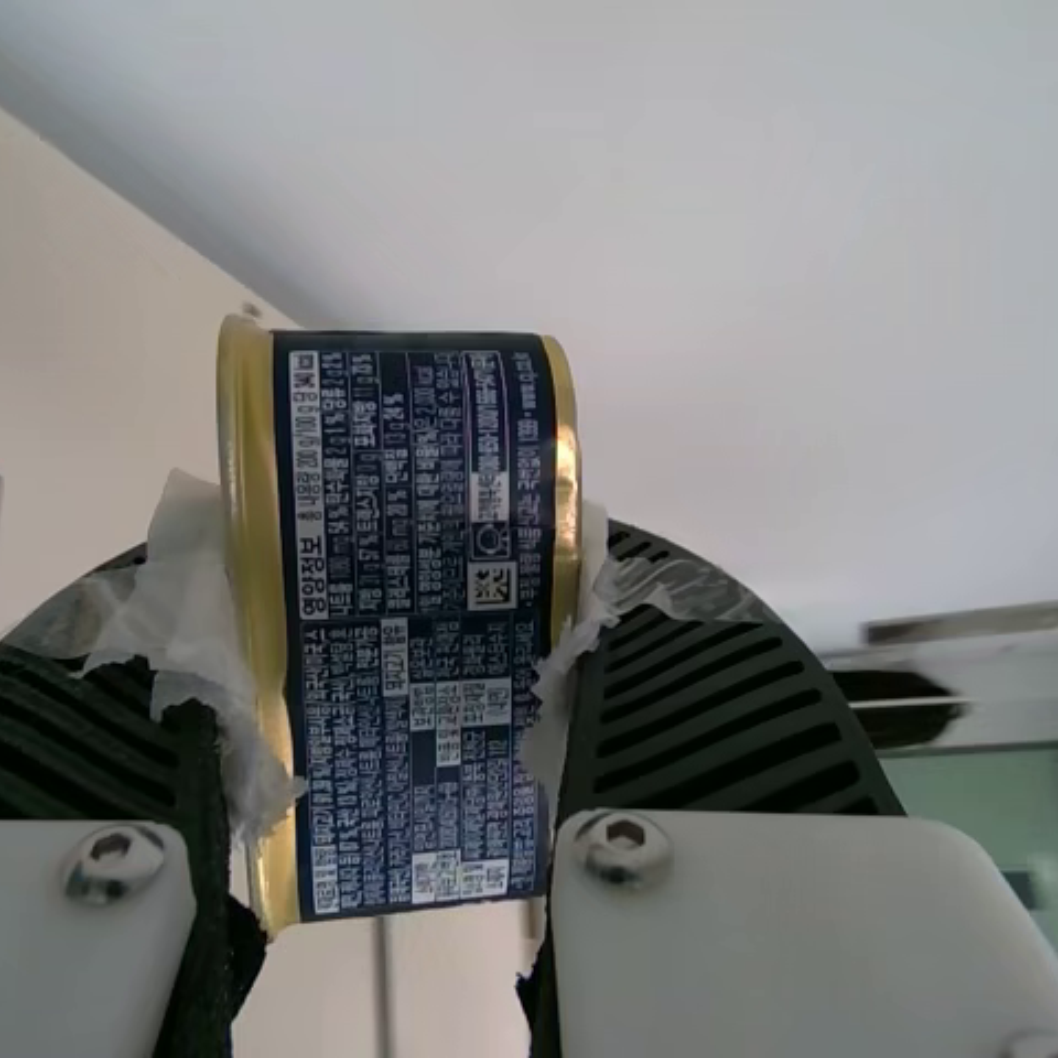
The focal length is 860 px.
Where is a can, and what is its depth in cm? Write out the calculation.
Position in the image: (402, 468)
Edge pixels: (393, 334), (422, 904)
Span in pixels = sqrt((422 - 393)^2 + (904 - 334)^2) = 571 px
Real span: about 7.8 cm
Depth = focal length * real span / span in pixels = 860 * 7.8 / 571 = 11.7 cm
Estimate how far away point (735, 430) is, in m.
0.943
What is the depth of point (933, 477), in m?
1.112
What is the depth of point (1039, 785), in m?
3.298
